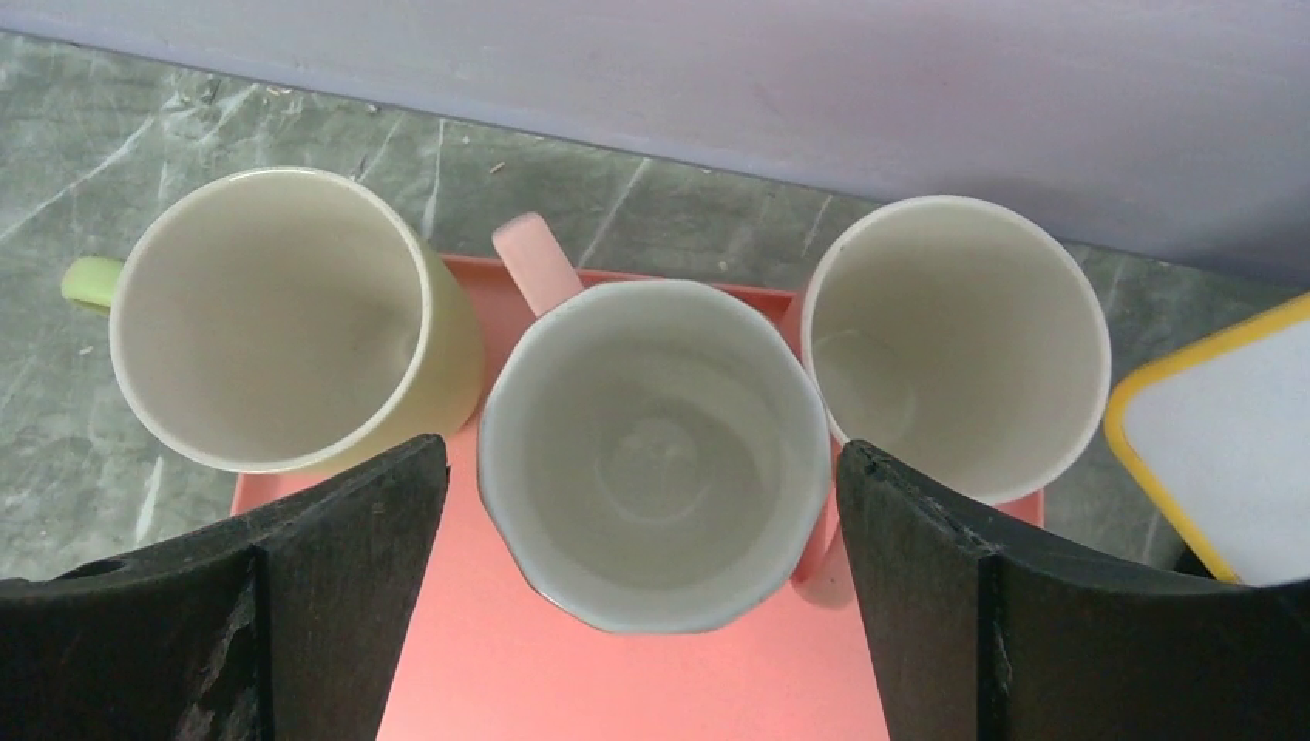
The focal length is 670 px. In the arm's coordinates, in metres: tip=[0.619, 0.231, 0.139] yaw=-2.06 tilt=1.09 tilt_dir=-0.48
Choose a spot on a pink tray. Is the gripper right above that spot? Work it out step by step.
Pink tray: at (512, 672)
Spot straight below the gripper: (655, 480)
Error right in the image ≈ -0.054 m
Error up in the image ≈ -0.072 m
Image right, in the arm's axes = (cos(yaw), sin(yaw)) = (cos(-2.06), sin(-2.06)) = (-0.470, -0.883)
Image up, in the arm's axes = (-sin(yaw), cos(yaw)) = (0.883, -0.470)
Move = error right * image right + error up * image up = -0.054 * (-0.470, -0.883) + (-0.072) * (0.883, -0.470) = (-0.038, 0.082) m
New position = tip + move = (0.619, 0.231) + (-0.038, 0.082) = (0.581, 0.313) m
Length of the move = sqrt((-0.038)^2 + 0.082^2) = 0.090 m
Lined up (within 0.02 m)? 0.090 >= 0.02, so no
